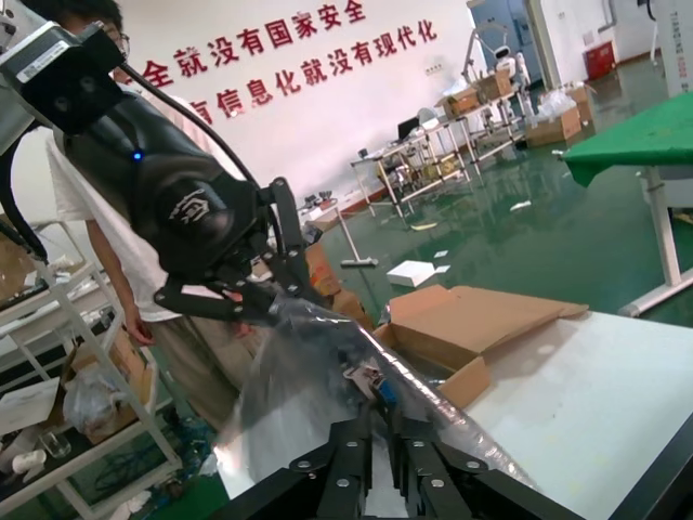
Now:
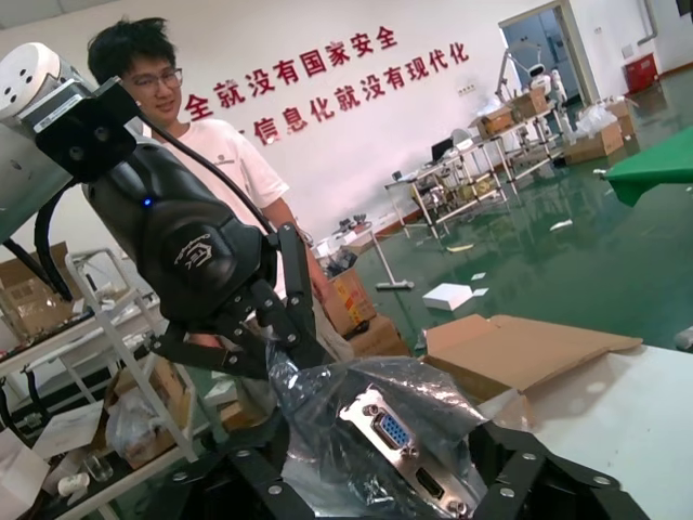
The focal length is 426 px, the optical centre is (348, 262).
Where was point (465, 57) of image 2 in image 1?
[433, 36]
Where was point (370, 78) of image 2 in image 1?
[338, 52]
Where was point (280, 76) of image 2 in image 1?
[245, 46]
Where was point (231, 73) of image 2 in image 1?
[192, 40]
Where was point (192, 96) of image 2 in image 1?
[150, 63]
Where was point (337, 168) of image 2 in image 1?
[303, 144]
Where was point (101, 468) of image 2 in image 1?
[58, 444]
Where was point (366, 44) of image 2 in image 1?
[334, 17]
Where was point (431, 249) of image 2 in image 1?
[396, 228]
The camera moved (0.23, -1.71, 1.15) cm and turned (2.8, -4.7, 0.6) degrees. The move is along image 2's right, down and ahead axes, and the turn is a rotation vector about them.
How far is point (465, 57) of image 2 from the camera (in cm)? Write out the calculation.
Same point in image 1: (433, 36)
Lens distortion: small
With the camera's turn undone = (433, 36) rotated by (-2.8, 4.7, -0.6) degrees = (465, 57)
Disparity in x = 465 - 465 = 0 px, too small to triangulate
Estimated depth ≈ 557.9 cm
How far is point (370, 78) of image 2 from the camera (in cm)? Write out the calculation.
Same point in image 1: (338, 52)
Lens distortion: small
With the camera's turn undone = (338, 52) rotated by (-2.8, 4.7, -0.6) degrees = (371, 77)
Disparity in x = 371 - 370 = 1 px, too small to triangulate
Estimated depth ≈ 521.3 cm
